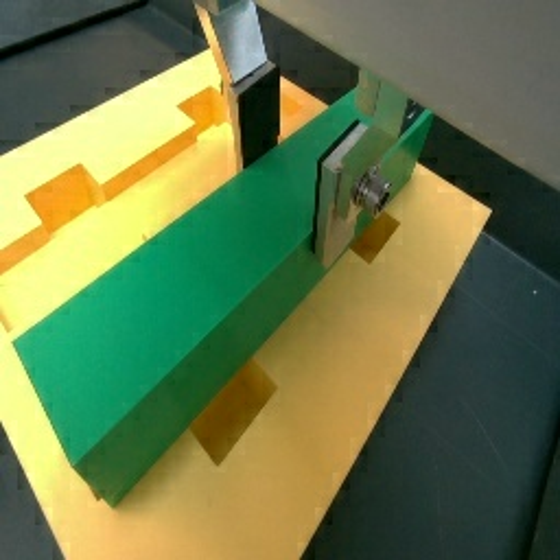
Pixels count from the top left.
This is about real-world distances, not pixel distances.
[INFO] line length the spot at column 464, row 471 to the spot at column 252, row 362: 12.5 centimeters
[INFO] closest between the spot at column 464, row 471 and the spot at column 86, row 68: the spot at column 464, row 471
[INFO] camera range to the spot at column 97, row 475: 9.4 centimeters
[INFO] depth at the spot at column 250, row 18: 12.7 centimeters
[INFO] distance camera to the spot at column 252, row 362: 14.6 centimeters
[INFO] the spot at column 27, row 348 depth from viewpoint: 9.8 centimeters
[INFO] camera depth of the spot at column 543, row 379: 20.8 centimeters
